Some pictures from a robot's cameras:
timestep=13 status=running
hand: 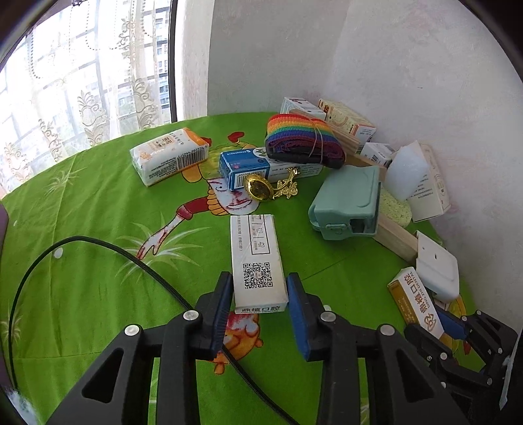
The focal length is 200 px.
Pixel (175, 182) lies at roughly 183 mm from the camera.
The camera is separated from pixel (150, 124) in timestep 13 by 508 mm.
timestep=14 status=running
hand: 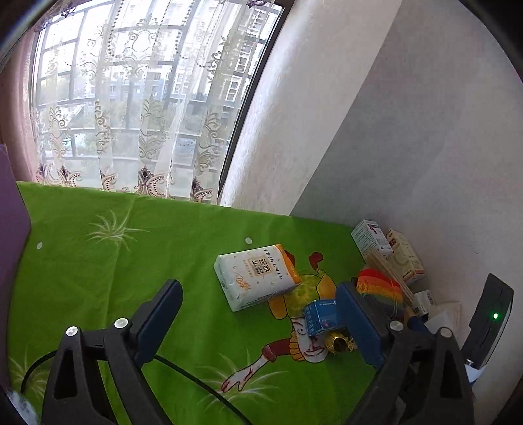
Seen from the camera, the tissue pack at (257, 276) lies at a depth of 178 mm.
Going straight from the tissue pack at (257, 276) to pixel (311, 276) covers 89 mm.
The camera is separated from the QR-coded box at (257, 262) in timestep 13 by 115 mm.
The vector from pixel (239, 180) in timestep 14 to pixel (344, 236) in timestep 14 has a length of 425 mm.
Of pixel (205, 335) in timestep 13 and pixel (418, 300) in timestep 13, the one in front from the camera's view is pixel (205, 335) in timestep 13.
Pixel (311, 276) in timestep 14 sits 235 mm from the camera.
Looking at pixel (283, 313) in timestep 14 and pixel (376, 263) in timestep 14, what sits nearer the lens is pixel (283, 313) in timestep 14.
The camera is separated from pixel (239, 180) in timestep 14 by 649 mm.
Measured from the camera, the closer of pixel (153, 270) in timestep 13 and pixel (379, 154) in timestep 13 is pixel (153, 270) in timestep 13.
